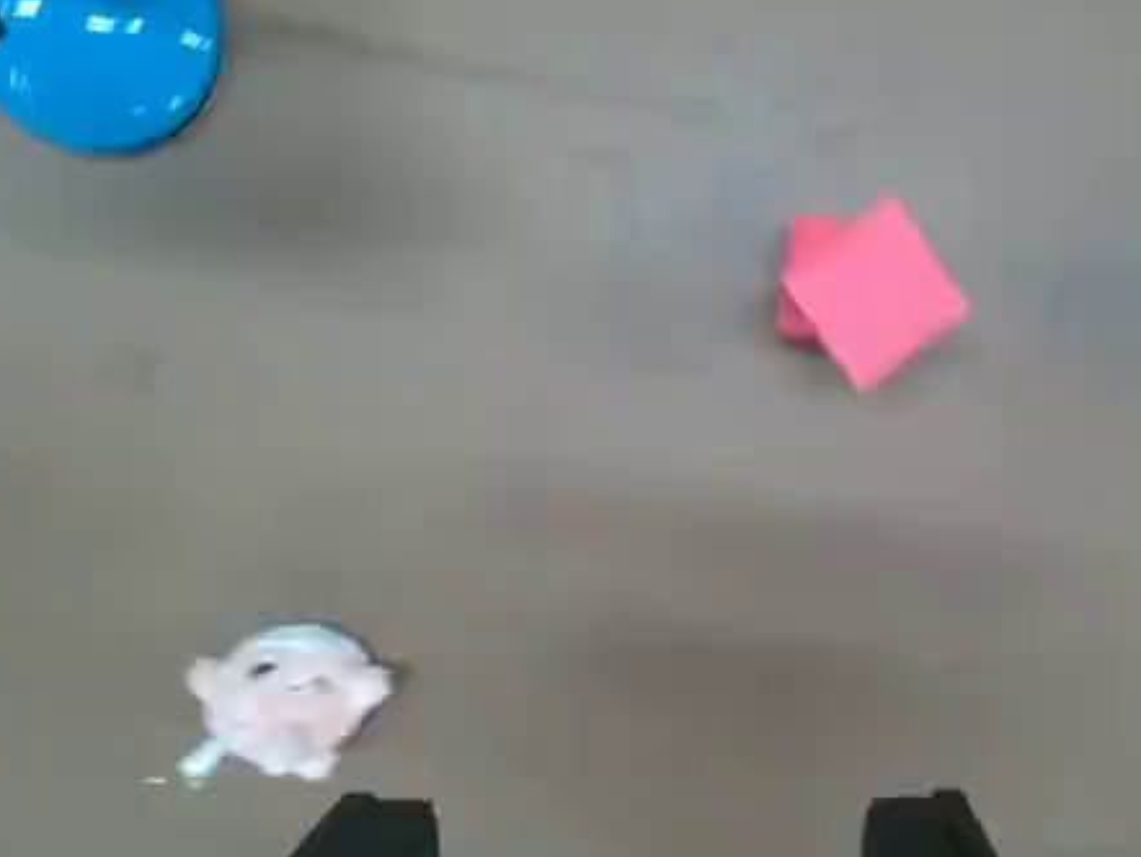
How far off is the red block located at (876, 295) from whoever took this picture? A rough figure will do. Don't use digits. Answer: Seventeen inches.
